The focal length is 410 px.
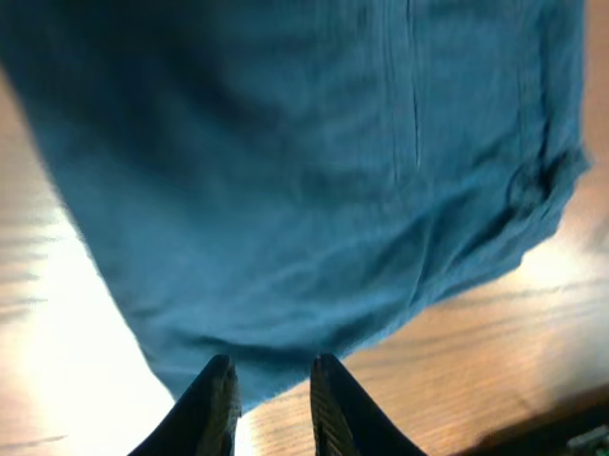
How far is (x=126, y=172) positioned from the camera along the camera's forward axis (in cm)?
15.9

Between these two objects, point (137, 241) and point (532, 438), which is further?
point (532, 438)

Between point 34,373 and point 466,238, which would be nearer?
point 34,373

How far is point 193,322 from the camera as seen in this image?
0.639ft

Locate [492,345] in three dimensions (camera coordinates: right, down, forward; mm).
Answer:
(135, 85, 306)

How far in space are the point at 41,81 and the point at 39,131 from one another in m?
0.017

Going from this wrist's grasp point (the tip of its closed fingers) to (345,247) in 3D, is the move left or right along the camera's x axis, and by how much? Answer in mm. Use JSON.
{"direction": "right", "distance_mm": 29}

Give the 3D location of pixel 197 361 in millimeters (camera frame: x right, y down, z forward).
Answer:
(-54, 67, 203)

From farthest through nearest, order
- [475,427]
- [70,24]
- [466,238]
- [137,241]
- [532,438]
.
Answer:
[532,438], [475,427], [466,238], [137,241], [70,24]

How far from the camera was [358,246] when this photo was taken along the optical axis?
22.0cm

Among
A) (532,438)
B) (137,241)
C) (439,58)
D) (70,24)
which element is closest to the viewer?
(70,24)

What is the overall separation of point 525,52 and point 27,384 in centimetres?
29.5

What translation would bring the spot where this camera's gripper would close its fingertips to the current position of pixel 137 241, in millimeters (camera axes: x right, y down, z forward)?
(-63, -28, 75)

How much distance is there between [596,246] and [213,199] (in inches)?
11.47

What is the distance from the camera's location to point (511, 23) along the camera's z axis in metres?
0.215

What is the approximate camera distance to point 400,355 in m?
0.268

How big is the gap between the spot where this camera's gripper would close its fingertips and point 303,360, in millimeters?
143

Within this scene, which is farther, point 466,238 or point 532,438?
point 532,438

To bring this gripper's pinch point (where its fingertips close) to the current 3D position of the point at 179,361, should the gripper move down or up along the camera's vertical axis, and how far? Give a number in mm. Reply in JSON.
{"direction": "down", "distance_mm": 32}

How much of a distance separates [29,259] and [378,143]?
163 mm

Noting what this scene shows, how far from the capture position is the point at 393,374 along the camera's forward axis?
27.2cm

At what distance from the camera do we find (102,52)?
0.143 meters

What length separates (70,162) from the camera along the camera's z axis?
15.0 centimetres

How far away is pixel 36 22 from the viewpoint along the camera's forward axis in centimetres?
13.2

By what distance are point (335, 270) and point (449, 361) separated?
0.132 metres

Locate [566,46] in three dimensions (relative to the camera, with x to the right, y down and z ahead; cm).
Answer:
(14.2, -9.9, 23.3)

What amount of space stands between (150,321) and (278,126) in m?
0.106
